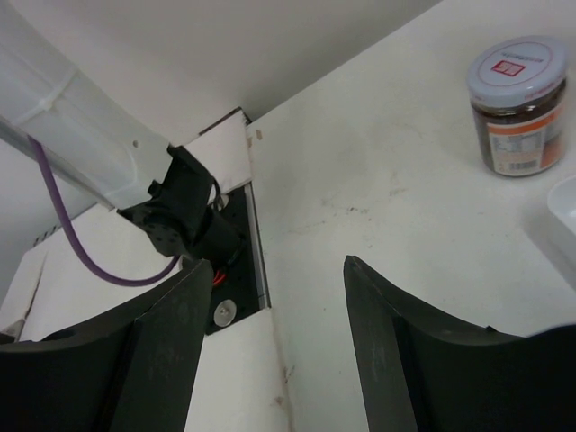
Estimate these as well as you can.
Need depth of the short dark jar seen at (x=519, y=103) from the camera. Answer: Roughly 23.9 centimeters.
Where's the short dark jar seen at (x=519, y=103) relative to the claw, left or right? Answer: Right, judging by the image.
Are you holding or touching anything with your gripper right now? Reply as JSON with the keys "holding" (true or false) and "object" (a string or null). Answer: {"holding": false, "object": null}
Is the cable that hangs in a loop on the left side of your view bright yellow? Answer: No, it's purple.
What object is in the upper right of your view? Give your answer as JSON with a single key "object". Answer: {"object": "jar with a lid"}
